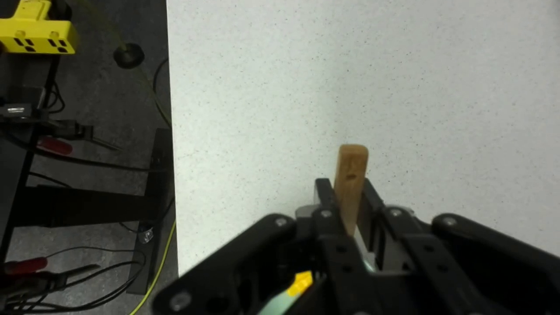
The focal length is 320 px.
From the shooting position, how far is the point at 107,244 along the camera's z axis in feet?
3.731

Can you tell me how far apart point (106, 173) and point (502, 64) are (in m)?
1.269

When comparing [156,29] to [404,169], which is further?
[156,29]

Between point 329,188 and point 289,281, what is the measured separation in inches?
1.91

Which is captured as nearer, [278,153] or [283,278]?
[283,278]

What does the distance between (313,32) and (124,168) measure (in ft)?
1.530

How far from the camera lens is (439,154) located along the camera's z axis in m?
0.442

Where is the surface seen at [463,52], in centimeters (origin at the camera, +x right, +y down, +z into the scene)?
(26.8, -15.4, 47.0)

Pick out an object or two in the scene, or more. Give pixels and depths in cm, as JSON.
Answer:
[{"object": "handle", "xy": [351, 168], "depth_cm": 14.4}]

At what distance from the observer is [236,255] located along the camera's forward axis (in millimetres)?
101

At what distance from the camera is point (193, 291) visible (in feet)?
0.284

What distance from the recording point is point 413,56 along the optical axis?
465mm

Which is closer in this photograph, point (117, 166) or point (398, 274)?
point (398, 274)

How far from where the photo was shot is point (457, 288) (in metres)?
0.079

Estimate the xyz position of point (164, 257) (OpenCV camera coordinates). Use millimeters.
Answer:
(-410, 349, 1127)

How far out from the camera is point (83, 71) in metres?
1.302

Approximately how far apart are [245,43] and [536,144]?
0.434 m

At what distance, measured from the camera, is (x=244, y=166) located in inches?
16.73
